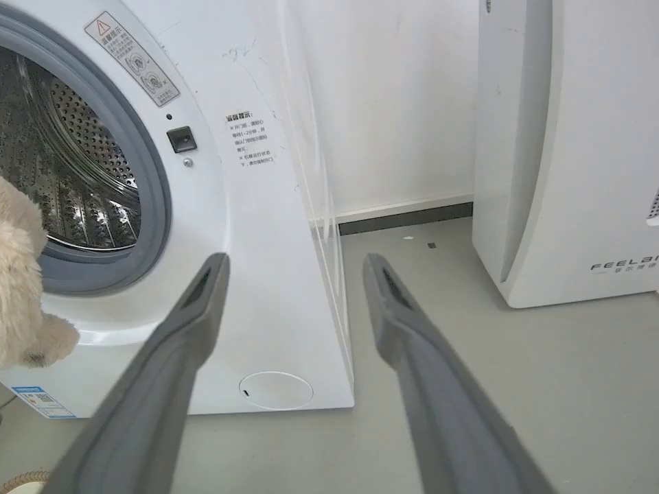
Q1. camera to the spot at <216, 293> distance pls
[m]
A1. 0.091 m.

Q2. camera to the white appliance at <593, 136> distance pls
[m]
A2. 0.456 m.

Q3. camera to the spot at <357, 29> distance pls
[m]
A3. 0.672 m.

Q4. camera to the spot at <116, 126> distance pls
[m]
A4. 0.287 m.

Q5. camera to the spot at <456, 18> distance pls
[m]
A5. 0.665 m.

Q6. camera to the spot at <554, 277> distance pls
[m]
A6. 0.614 m.

